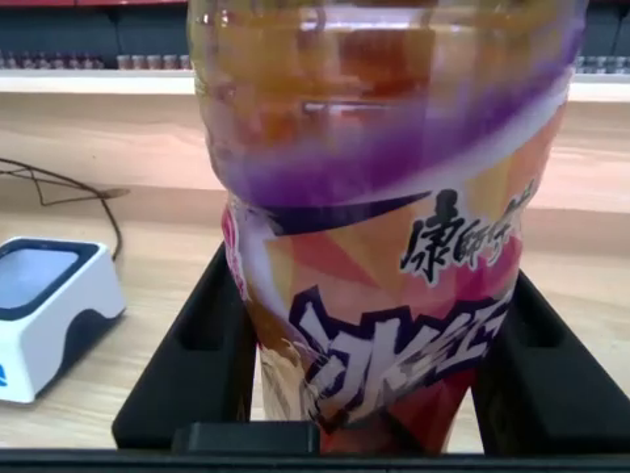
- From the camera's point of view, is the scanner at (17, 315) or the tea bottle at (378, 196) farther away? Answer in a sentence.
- In terms of distance to the camera, between the tea bottle at (378, 196) and the scanner at (17, 315) the larger belongs to the scanner.
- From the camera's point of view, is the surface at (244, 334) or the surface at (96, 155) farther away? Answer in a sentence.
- In terms of distance to the camera, between the surface at (96, 155) and the surface at (244, 334) the larger belongs to the surface at (96, 155).
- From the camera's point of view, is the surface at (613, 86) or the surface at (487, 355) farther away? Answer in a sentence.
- In terms of distance to the camera, between the surface at (487, 355) and the surface at (613, 86) the larger belongs to the surface at (613, 86).
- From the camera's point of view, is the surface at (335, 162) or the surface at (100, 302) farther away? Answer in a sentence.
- In terms of distance to the camera, between the surface at (100, 302) and the surface at (335, 162) the larger belongs to the surface at (100, 302).
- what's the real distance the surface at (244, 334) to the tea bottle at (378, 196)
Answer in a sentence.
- A straight line from the surface at (244, 334) to the tea bottle at (378, 196) would be 0.042 m long.
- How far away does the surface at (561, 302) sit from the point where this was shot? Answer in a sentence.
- The surface at (561, 302) sits 0.396 m from the camera.
